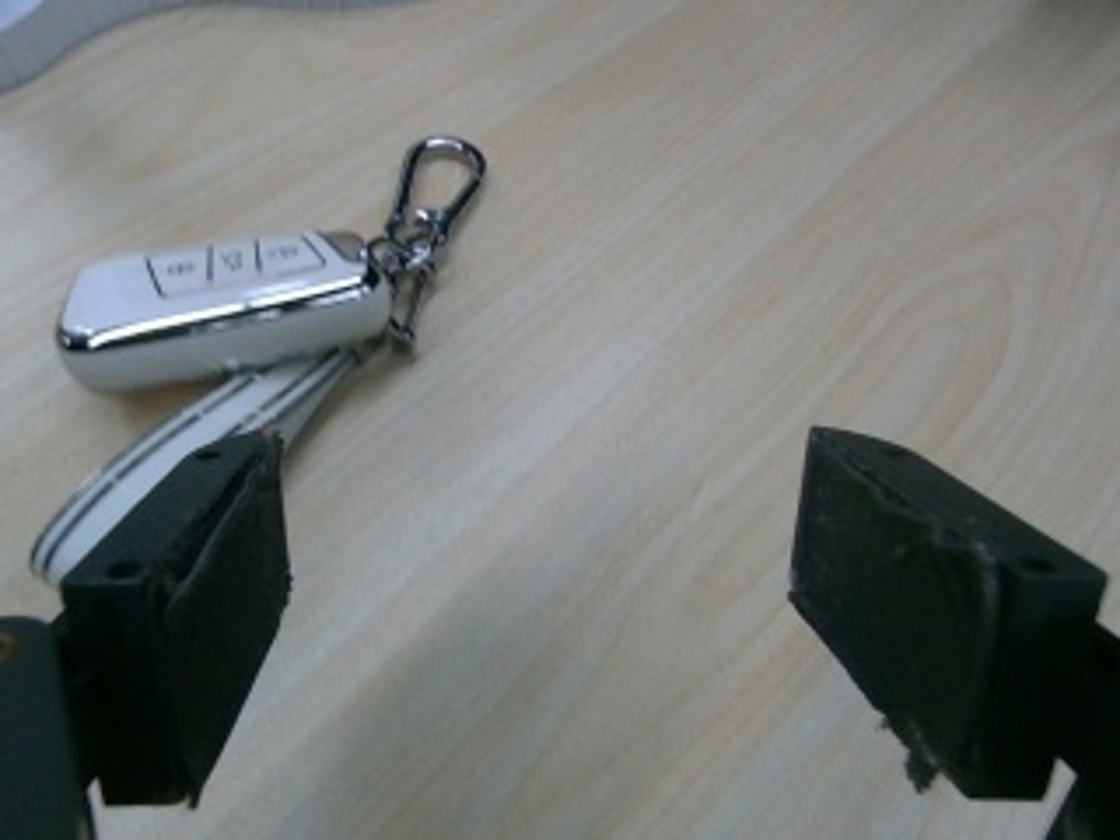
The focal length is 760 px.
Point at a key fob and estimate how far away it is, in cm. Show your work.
Pixel: (208, 309)
Edges: (56, 332), (389, 286)
Span in the image = √((389 - 56)² + (332 - 286)²) = 336 px
Real span ≈ 6.6 cm
Depth = focal length · real span / span in the image = 760 · 6.6 / 336 = 14.9 cm
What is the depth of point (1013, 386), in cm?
17.6
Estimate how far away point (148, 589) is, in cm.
6.5
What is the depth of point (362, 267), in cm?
15.9
